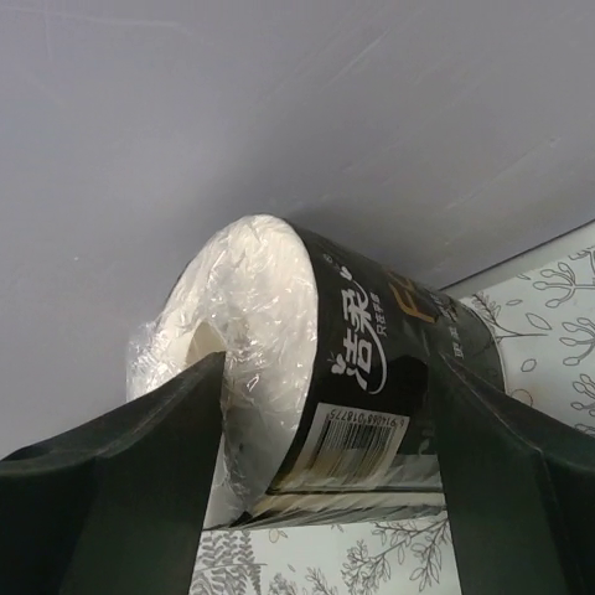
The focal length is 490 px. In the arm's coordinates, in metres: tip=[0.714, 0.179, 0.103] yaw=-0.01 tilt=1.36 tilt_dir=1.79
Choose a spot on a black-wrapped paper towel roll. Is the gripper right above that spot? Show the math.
Black-wrapped paper towel roll: at (327, 335)
Spot straight below the gripper: (328, 365)
Offset right in the image ≈ 0.020 m
Offset up in the image ≈ 0.000 m
Image right, in the arm's axes = (cos(yaw), sin(yaw)) = (cos(-0.01), sin(-0.01)) = (1.000, -0.010)
Image up, in the arm's axes = (-sin(yaw), cos(yaw)) = (0.010, 1.000)
Move = offset right × image right + offset up × image up = 0.020 × (1.000, -0.010) + 0.000 × (0.010, 1.000) = (0.020, 0.000) m
New position = tip + move = (0.714, 0.179) + (0.020, 0.000) = (0.734, 0.179) m
Distance to move = √(0.020² + 0.000²) = 0.02000 m
Lined up (within 0.02 m)? 0.02000 ≥ 0.02, so no
